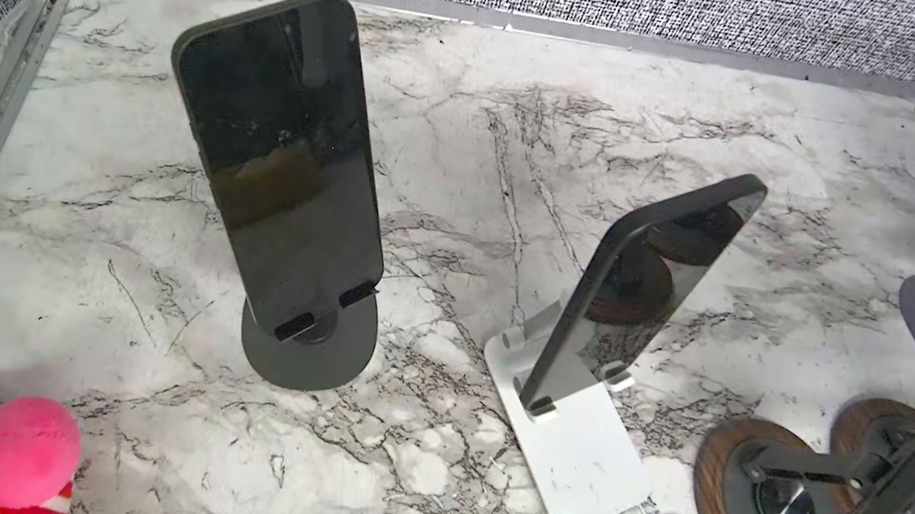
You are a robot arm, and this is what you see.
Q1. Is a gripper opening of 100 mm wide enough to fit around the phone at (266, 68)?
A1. yes

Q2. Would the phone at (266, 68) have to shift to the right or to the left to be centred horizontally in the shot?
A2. right

